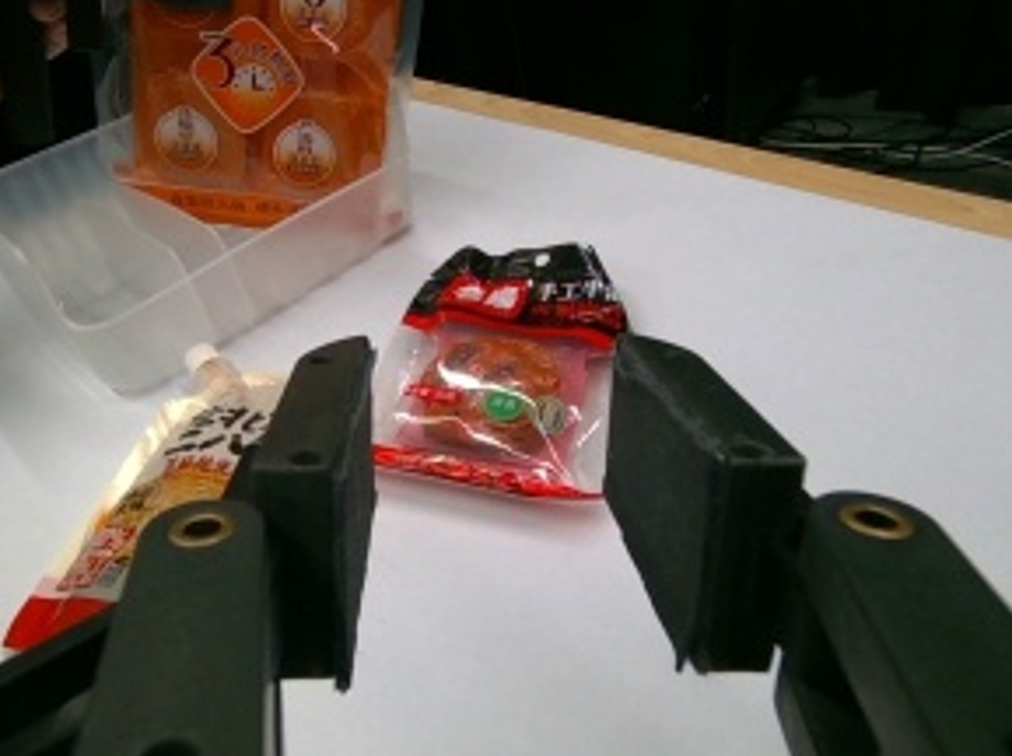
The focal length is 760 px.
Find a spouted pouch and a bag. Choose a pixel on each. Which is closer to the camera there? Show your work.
Spouted pouch: at (155, 488), depth ≈ 32.1 cm
Bag: at (257, 54), depth ≈ 42.5 cm
Compare the depths: 32.1 < 42.5
Closer to the camera: spouted pouch
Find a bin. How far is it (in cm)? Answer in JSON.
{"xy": [110, 264], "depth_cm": 48.3}
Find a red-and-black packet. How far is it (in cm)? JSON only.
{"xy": [502, 383], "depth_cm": 32.2}
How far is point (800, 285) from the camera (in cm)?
37.7
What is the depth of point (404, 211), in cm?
47.5
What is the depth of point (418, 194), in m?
0.524
